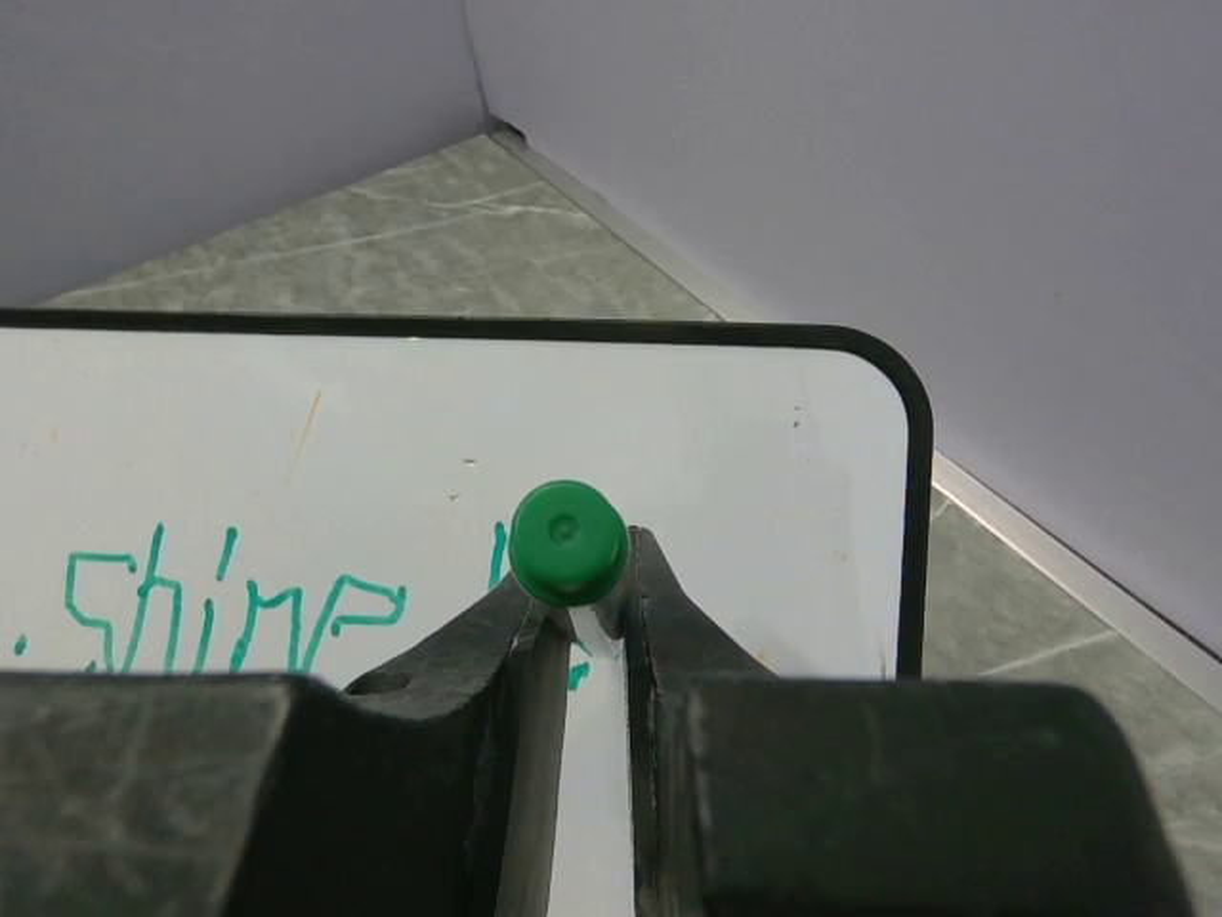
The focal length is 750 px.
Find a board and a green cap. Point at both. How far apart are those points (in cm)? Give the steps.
Board: at (239, 495), depth ≈ 20.9 cm
Green cap: at (566, 533), depth ≈ 9.5 cm
Offset in the image plane ≈ 10.1 cm
Depth offset = 20.9 − 9.5 = 11.4 cm
Straight-line distance = √(offset in the image plane² + depth offset²) = √(10.1² + 11.4²) = 15.2 cm
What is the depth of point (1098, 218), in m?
0.292
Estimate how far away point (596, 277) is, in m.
0.531
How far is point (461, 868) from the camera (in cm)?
6.5
